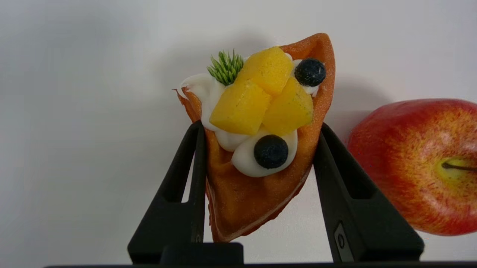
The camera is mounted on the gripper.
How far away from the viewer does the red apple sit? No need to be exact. The depth of the red apple is 12 cm.
